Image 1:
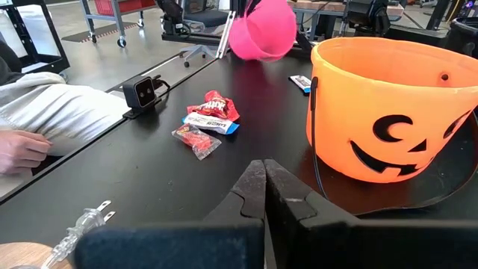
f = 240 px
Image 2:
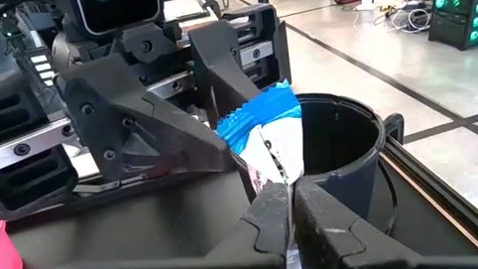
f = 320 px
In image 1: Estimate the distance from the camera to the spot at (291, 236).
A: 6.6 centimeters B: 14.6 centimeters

A

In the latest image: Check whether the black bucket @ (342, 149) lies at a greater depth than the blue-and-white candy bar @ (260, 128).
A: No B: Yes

B

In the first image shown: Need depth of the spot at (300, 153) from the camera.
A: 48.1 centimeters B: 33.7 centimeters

B

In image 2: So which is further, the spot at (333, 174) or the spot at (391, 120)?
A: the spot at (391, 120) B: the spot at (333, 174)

A

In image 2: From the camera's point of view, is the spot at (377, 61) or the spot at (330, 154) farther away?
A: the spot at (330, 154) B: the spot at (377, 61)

B

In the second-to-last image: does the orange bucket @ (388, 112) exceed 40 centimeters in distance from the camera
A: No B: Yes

A

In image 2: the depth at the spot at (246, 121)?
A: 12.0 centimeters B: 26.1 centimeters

A

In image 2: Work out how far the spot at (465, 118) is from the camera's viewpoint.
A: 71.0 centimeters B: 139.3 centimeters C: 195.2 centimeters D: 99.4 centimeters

C

